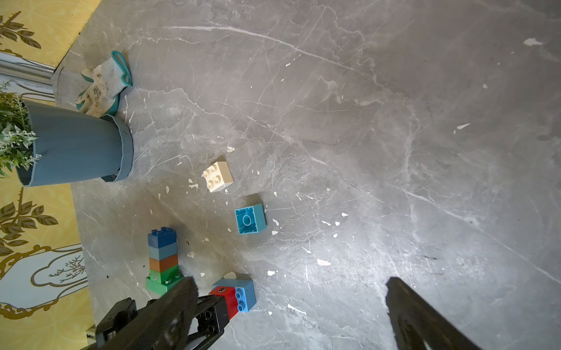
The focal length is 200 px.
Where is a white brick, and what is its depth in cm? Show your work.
Position in the image: (217, 177)
Opposite edges: (212, 164), (222, 189)
Size in pixels = sqrt((222 - 212)**2 + (189 - 164)**2) = 27 px
Real size ~ 3.6 cm
Distance from the camera = focal length * real size / size in pixels = 200 * 3.6 / 27 = 26.7 cm
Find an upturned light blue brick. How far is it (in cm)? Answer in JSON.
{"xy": [250, 218], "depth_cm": 25.6}
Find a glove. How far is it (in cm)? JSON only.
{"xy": [104, 85], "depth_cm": 41.4}
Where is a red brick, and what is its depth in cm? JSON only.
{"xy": [226, 295], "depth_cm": 25.5}
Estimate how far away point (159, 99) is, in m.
0.364
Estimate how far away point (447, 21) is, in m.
0.176
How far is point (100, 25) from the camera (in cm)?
44.6
